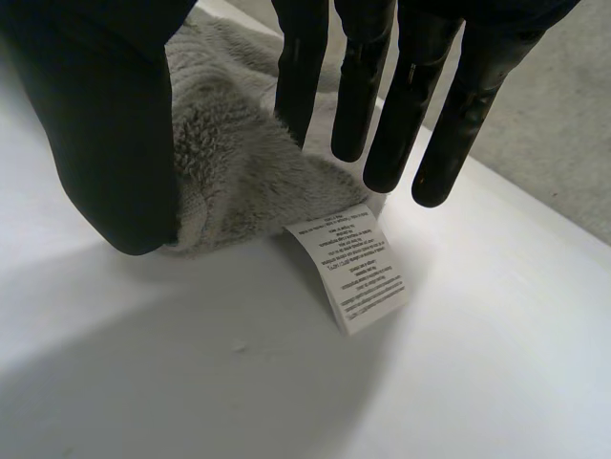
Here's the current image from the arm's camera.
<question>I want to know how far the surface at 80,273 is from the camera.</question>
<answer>Approximately 18.3 centimeters.</answer>
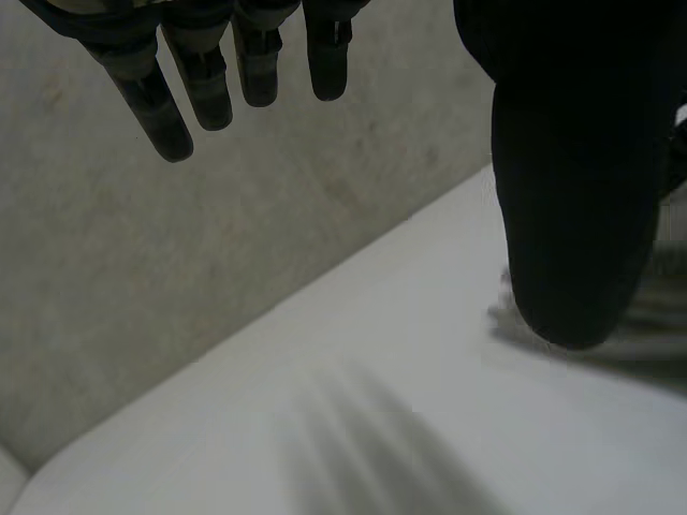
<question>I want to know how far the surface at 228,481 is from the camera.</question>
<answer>Approximately 35.0 centimeters.</answer>
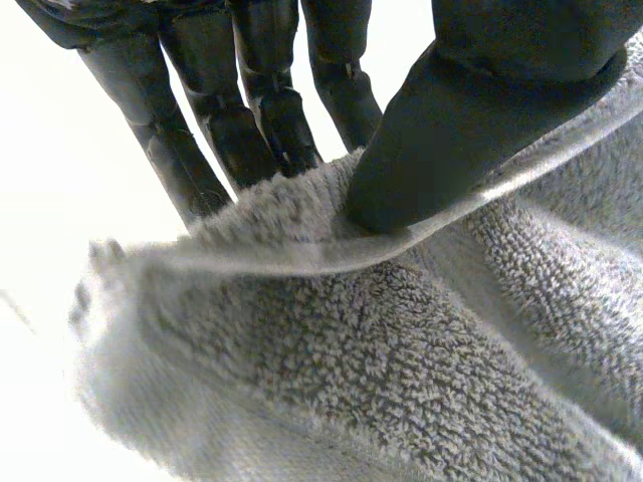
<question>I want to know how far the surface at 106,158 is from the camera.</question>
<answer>Approximately 66.9 centimeters.</answer>
